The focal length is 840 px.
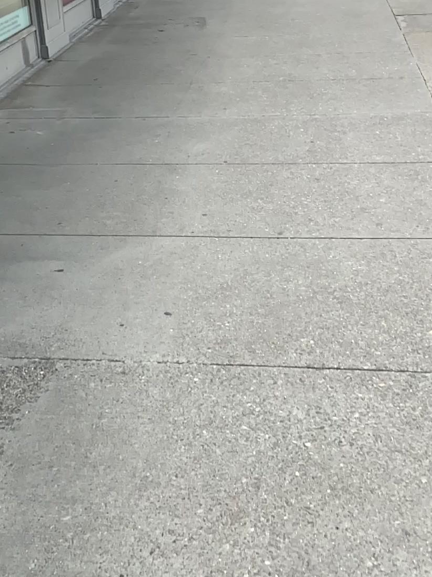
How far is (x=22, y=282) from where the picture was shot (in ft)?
11.4

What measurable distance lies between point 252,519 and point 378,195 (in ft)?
7.94

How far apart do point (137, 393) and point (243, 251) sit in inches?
45.5

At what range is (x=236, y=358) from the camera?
9.45 feet

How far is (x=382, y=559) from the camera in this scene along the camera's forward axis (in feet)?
6.61

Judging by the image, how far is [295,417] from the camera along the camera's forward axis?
8.36ft

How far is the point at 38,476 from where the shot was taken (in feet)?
7.67

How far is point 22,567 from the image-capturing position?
79.9 inches

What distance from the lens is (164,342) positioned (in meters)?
3.00

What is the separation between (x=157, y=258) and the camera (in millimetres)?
3646

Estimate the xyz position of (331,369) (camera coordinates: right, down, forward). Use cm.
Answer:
(37, 26, 278)

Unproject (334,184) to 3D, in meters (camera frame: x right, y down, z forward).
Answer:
(0.62, -0.55, 4.40)

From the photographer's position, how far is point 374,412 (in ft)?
8.34

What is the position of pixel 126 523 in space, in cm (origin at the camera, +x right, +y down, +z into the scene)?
(-23, 59, 216)
